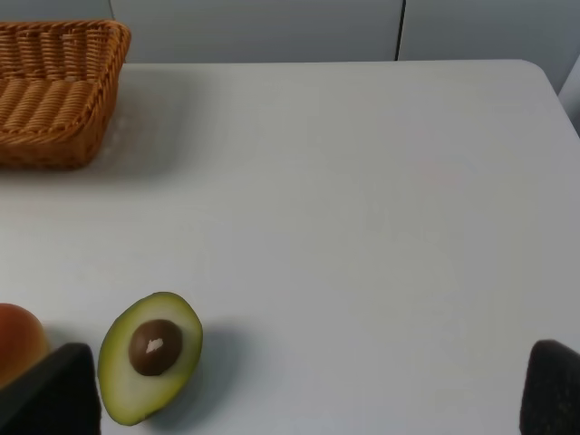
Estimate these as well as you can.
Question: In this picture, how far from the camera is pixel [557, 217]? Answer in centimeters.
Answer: approx. 50.1 cm

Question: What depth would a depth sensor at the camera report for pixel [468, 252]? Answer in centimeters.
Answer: approx. 47.5 cm

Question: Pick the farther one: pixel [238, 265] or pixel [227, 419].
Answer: pixel [238, 265]

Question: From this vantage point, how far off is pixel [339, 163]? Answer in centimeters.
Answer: approx. 54.6 cm

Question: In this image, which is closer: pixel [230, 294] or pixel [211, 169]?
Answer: pixel [230, 294]

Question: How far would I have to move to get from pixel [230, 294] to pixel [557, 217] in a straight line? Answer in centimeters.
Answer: approx. 30.0 cm

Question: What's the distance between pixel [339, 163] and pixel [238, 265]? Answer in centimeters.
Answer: approx. 15.4 cm

